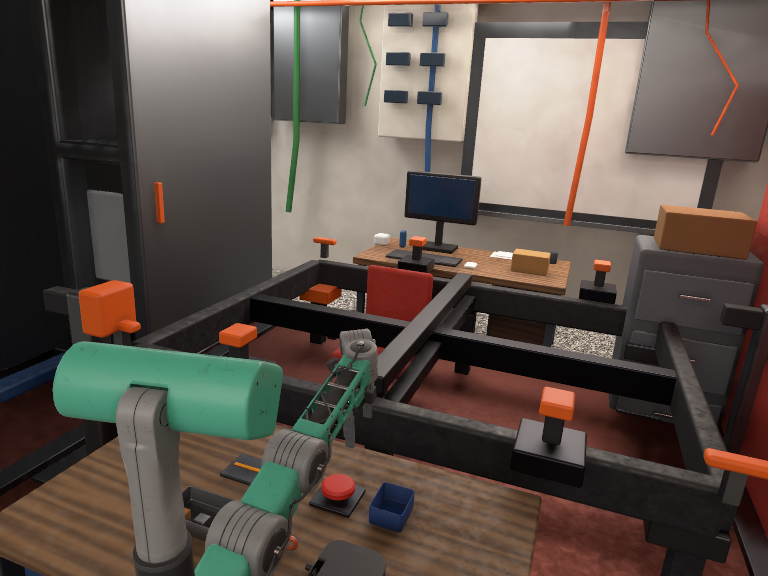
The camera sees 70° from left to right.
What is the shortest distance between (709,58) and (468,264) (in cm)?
264.9

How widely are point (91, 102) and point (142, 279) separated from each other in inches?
46.50

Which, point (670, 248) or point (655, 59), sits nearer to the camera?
point (670, 248)

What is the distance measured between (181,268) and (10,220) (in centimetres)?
107.8

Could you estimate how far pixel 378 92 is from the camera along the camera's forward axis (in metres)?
5.788

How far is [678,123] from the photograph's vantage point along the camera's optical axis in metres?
4.693

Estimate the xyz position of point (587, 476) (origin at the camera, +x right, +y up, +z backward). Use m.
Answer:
(0.690, -0.639, -1.841)

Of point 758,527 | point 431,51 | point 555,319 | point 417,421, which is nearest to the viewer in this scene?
point 417,421

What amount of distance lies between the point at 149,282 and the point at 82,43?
4.935 feet

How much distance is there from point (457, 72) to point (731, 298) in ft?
10.800

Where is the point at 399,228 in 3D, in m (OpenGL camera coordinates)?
(0.174, 0.669, -6.109)

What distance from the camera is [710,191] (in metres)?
4.819

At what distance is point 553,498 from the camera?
260.0cm

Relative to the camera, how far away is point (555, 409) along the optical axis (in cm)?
167.7

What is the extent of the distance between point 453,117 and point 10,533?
191.04 inches

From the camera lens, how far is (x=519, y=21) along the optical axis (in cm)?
513.5

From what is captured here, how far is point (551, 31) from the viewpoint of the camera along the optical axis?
493.0 cm

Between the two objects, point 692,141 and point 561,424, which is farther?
point 692,141

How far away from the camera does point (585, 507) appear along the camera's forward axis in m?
2.551

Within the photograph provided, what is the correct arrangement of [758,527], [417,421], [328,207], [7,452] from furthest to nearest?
[328,207] → [7,452] → [758,527] → [417,421]

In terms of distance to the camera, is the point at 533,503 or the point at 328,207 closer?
the point at 533,503

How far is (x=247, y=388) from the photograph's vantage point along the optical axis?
45.7 centimetres

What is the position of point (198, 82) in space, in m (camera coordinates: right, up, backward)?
(-1.189, 1.317, -3.482)
